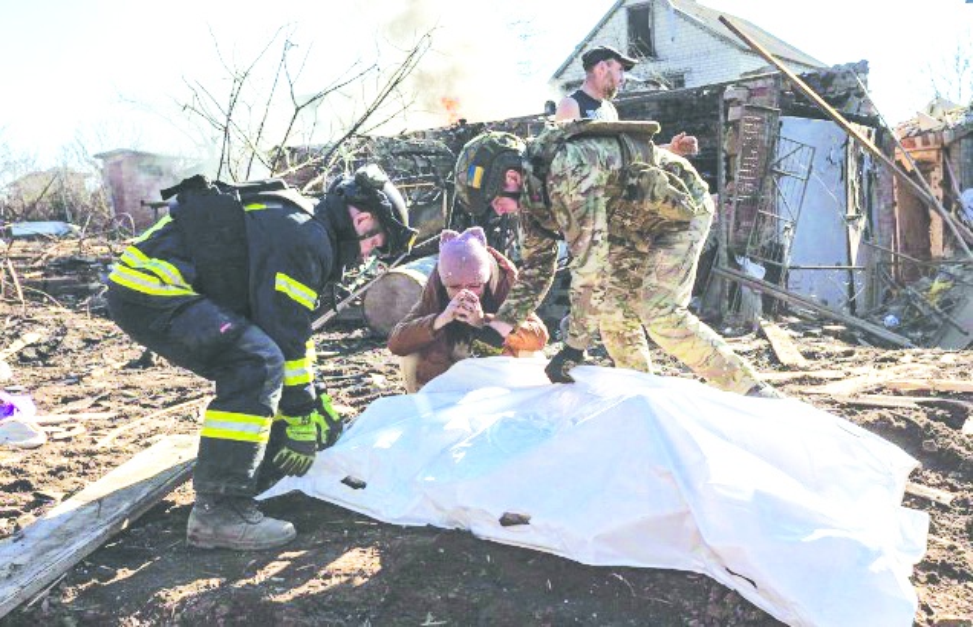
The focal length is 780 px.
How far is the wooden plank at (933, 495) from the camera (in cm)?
320.1
